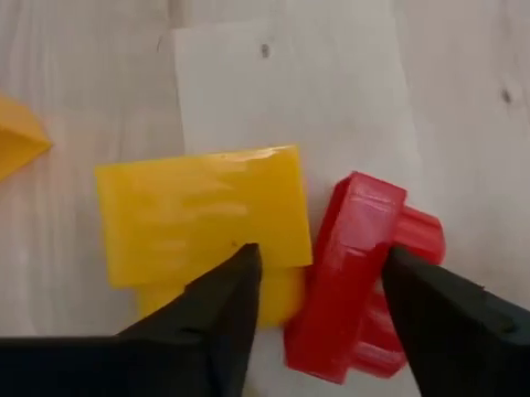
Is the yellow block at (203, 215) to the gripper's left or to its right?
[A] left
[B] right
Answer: A
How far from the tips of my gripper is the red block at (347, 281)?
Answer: 1.4 centimeters
